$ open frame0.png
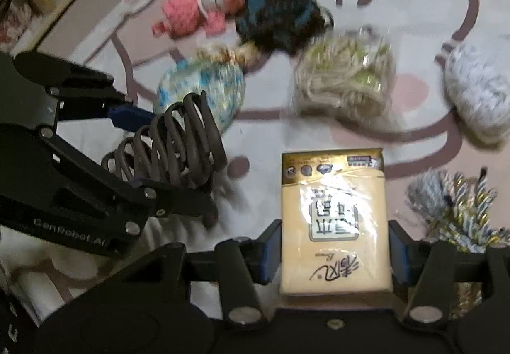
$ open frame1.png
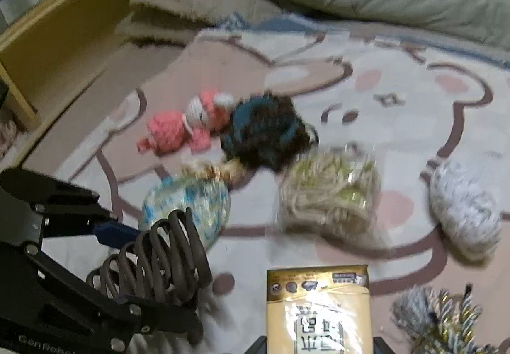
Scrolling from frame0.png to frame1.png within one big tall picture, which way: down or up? up
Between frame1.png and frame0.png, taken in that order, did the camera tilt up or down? down
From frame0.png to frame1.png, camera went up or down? up
